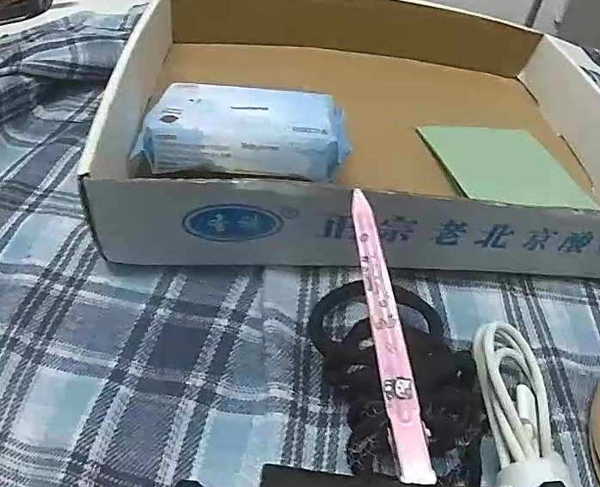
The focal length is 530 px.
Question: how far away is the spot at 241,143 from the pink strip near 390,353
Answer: Somewhere around 102 millimetres.

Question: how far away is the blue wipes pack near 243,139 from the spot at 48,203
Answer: Somewhere around 85 millimetres.

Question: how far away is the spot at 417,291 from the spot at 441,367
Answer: Somewhere around 52 millimetres.

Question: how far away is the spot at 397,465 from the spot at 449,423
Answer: Somewhere around 19 millimetres.

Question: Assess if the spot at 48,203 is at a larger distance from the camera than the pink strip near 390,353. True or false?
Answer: true

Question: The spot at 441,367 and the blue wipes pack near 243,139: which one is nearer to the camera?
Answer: the spot at 441,367

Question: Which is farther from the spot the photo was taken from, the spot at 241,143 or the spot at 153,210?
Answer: That's the spot at 241,143.

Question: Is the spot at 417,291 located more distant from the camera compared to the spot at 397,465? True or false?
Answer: true

